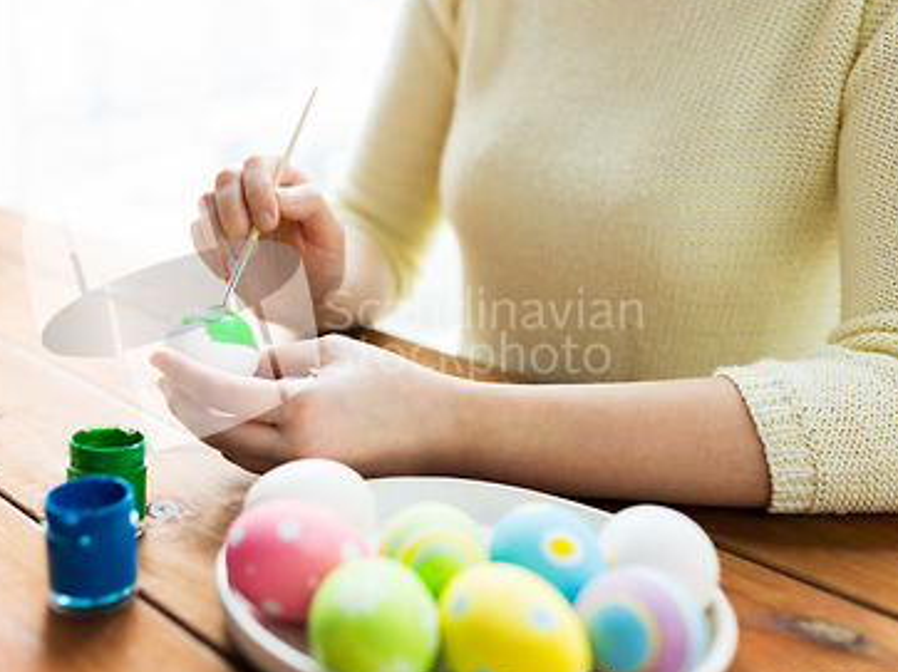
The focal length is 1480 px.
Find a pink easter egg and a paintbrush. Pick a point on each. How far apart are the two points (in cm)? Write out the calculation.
Pink easter egg: at (286, 554), depth: about 53.5 cm
Paintbrush: at (254, 226), depth: about 80.1 cm
Offset in the image plane: about 13.4 cm
Depth offset = 80.1 - 53.5 = 26.6 cm
Distance = sqrt(offset in the image plane^2 + depth offset^2) = sqrt(13.4^2 + 26.6^2) = 29.8 cm
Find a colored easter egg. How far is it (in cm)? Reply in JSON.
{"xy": [512, 633], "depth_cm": 49.2}
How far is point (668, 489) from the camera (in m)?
0.685
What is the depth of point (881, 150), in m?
0.740
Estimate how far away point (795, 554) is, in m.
0.644
